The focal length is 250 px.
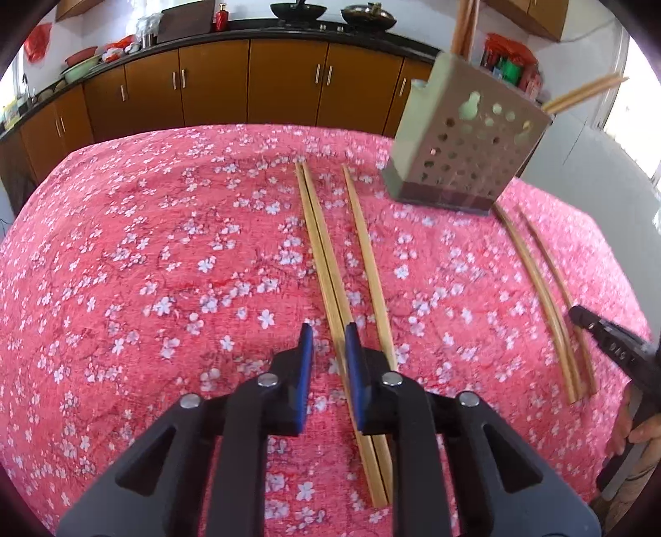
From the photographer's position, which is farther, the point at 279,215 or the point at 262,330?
the point at 279,215

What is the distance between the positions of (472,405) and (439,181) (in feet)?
0.667

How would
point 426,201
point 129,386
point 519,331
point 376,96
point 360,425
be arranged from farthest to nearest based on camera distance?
point 376,96, point 426,201, point 519,331, point 129,386, point 360,425

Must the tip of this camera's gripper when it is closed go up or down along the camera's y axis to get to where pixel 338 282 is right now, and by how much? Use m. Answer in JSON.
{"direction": "up", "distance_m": 0.027}

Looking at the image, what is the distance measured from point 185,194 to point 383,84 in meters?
1.295

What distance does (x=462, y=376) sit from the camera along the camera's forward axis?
0.431ft

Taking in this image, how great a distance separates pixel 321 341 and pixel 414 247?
0.105 m

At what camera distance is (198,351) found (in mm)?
119

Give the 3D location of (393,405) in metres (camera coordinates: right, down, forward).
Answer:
(0.020, 0.041, 0.068)

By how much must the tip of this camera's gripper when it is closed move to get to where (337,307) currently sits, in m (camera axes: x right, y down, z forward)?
(0.005, -0.013, 0.016)

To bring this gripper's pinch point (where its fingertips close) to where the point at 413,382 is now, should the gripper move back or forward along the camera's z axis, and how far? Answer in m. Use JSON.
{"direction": "back", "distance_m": 0.056}

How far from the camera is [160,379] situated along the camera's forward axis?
0.341ft

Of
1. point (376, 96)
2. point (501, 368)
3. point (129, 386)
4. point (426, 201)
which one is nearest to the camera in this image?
point (129, 386)

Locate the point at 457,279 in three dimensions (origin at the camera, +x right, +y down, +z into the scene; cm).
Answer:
(9.8, 0.7, 17.7)

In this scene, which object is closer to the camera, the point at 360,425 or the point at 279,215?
the point at 360,425

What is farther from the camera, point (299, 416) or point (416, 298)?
point (416, 298)

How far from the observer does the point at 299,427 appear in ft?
0.211

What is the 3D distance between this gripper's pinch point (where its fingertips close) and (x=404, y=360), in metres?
0.047

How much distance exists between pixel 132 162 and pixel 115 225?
0.112 metres

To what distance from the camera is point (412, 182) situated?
0.210 metres

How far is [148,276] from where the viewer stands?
0.137 m

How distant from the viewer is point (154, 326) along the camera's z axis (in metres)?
0.120

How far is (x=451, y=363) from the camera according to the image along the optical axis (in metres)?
0.136

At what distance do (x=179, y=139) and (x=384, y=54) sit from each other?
120.1 cm

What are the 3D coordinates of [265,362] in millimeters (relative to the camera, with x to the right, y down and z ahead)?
(-33, 48, 123)

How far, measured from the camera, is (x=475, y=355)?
14.0 centimetres

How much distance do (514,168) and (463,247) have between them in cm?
10.8
